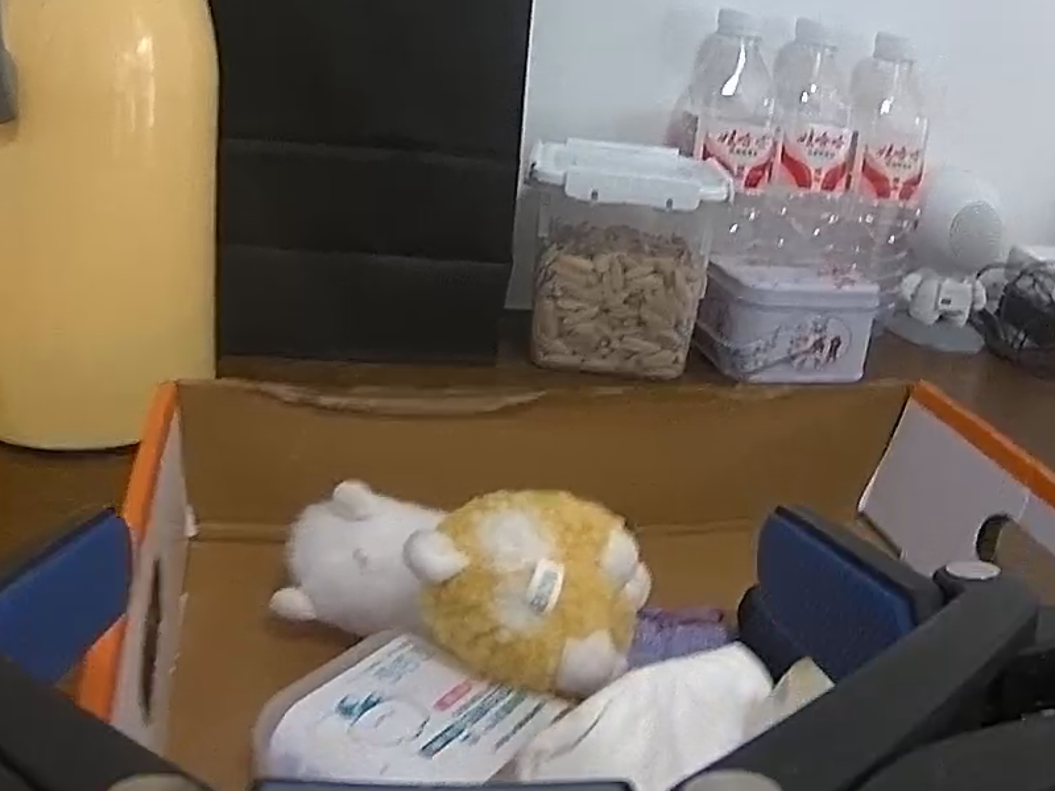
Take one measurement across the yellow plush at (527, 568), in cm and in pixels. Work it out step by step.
Actual size ≈ 5.2 cm
Opposite edges: (497, 680), (548, 491)
Size in pixels = √((548 - 497)² + (680 - 491)²) = 196 px
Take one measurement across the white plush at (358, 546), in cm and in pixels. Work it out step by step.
Actual size ≈ 4.7 cm
Opposite edges: (340, 628), (372, 490)
Size in pixels = √((372 - 340)² + (628 - 490)²) = 142 px
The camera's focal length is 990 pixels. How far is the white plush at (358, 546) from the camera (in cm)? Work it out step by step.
Depth = focal length × actual size / size in pixels = 990 × 4.7 / 142 = 32.8 cm
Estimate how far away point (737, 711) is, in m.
0.249
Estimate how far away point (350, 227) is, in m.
0.574
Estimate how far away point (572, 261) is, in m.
0.579
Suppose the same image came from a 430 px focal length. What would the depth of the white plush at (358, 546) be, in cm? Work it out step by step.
Depth = focal length × actual size / size in pixels = 430 × 4.7 / 142 = 14.2 cm
